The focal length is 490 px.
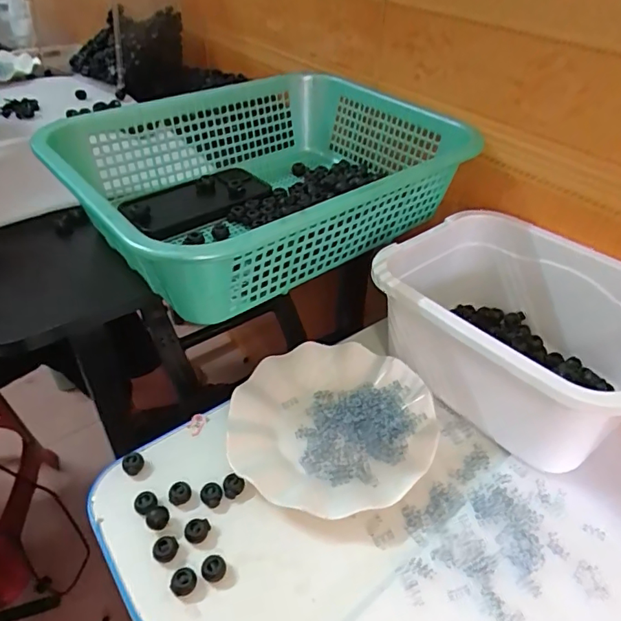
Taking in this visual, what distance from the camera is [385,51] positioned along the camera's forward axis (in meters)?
0.59

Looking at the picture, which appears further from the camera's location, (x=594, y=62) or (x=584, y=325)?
(x=584, y=325)

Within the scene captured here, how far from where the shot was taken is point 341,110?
66.0 cm

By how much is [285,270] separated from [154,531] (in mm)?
234

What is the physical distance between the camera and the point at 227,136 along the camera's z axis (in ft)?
2.05

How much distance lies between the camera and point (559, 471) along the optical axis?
42.7 cm

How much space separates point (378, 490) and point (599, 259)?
0.993ft

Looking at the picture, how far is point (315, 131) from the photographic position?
2.257 ft

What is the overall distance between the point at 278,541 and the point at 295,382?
156mm

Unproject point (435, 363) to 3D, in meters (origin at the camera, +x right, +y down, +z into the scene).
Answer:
(0.123, 0.052, 0.484)

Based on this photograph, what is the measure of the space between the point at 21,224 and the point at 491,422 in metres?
0.53

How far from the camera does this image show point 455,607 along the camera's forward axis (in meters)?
0.34

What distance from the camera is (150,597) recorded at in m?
0.36

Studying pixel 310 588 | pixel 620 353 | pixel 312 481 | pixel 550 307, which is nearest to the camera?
pixel 310 588

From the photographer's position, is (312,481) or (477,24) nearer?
(312,481)

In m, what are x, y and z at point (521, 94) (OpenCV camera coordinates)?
(0.206, -0.211, 0.483)

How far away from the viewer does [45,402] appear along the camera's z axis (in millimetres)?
1232

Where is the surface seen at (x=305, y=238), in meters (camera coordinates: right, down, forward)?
(-0.005, -0.061, 0.420)

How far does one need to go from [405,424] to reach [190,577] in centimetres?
21.5

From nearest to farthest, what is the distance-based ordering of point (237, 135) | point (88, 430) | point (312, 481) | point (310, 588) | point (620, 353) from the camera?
point (310, 588) < point (312, 481) < point (620, 353) < point (237, 135) < point (88, 430)

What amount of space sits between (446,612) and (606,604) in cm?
11.6

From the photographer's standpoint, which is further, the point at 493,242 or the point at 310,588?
the point at 493,242

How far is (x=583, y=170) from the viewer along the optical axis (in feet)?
1.57
